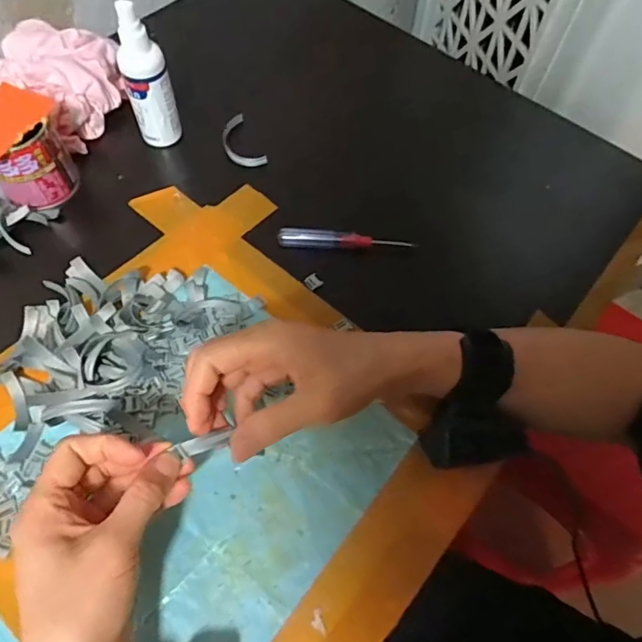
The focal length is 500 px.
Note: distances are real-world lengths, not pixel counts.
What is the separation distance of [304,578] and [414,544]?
76 mm

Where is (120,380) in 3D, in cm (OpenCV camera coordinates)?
(-15.0, 4.5, 37.3)

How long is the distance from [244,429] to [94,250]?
32.7 cm

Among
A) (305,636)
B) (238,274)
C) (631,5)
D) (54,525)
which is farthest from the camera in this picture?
(631,5)

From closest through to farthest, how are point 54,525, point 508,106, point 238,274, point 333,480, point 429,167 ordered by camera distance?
point 54,525 → point 333,480 → point 238,274 → point 508,106 → point 429,167

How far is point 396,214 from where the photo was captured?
0.795 metres

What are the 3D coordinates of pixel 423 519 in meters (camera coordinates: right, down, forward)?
(0.070, 0.135, 0.340)

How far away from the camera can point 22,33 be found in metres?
0.495

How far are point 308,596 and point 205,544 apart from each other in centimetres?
7.5

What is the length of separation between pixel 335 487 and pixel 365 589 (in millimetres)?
66

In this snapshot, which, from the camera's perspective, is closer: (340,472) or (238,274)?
(340,472)

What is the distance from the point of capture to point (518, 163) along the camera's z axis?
619 millimetres

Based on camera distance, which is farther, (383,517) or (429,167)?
(429,167)

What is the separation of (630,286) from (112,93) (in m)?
1.294

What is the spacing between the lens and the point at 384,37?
2.191 feet

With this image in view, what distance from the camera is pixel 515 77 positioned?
2.354ft

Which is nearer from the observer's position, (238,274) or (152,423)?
(152,423)

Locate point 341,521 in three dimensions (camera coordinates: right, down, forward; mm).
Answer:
(14, 139, 345)

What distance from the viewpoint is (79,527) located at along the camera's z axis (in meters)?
0.261

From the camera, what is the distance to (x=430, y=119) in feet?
2.226

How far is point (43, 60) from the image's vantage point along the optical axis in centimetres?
45.0

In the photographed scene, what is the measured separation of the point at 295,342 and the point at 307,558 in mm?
151

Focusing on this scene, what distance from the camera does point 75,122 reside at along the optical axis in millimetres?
470
